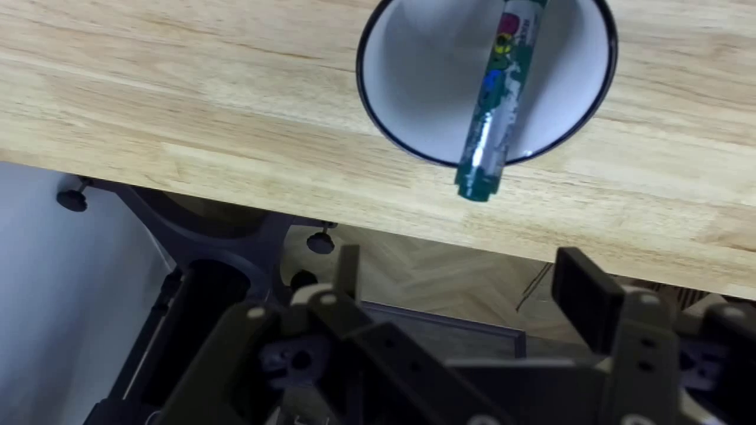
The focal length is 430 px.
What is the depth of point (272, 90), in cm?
29.7
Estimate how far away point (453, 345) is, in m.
2.107
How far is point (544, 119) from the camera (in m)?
0.187
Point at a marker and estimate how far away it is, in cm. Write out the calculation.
Pixel: (494, 115)
Edge pixels: (479, 92), (519, 102)
Apparent size = √((519 - 479)² + (102 - 92)²) = 41 px
Real size ≈ 1.7 cm
Depth = focal length × real size / apparent size = 430 × 1.7 / 41 = 17.8 cm
